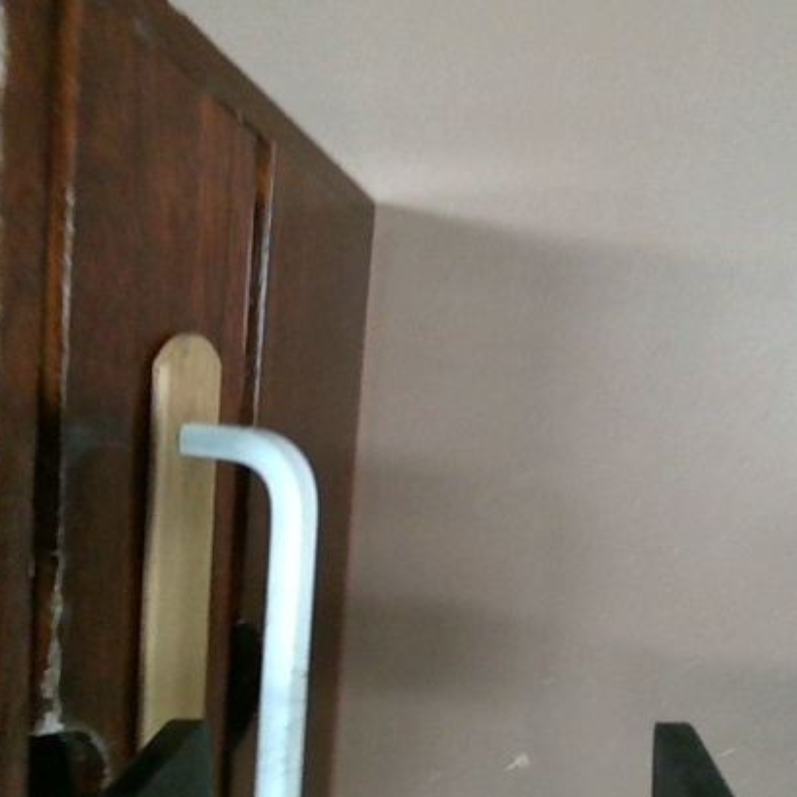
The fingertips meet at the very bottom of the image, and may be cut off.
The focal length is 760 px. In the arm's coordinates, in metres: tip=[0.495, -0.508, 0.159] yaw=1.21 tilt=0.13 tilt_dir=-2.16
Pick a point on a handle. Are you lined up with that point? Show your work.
Handle: at (258, 449)
Spot straight below the gripper: (504, 597)
Offset right in the picture ~ -0.041 m
Offset up in the picture ~ 0.069 m
Picture right, in the arm's axes = (cos(yaw), sin(yaw)) = (cos(1.21), sin(1.21)) = (0.353, 0.936)
Picture up, in the arm's axes = (-sin(yaw), cos(yaw)) = (-0.936, 0.353)
Move = offset right * picture right + offset up * picture up = -0.041 * (0.353, 0.936) + 0.069 * (-0.936, 0.353) = (-0.079, -0.014) m
New position = tip + move = (0.495, -0.508) + (-0.079, -0.014) = (0.416, -0.522) m
Distance to move = sqrt((-0.079)**2 + (-0.014)**2) = 0.080 m
Lined up (within 0.02 m)? 0.080 >= 0.02, so no
